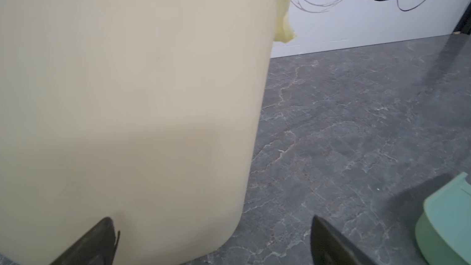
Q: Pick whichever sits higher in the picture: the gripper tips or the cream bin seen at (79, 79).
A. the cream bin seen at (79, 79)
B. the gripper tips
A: A. the cream bin seen at (79, 79)
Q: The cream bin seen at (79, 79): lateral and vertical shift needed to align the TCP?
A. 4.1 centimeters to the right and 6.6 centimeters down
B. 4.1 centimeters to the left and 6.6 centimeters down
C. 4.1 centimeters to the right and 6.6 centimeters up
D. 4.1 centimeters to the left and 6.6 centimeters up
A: D. 4.1 centimeters to the left and 6.6 centimeters up
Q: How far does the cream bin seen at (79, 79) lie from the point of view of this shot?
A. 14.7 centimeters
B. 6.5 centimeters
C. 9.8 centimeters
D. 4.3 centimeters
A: B. 6.5 centimeters
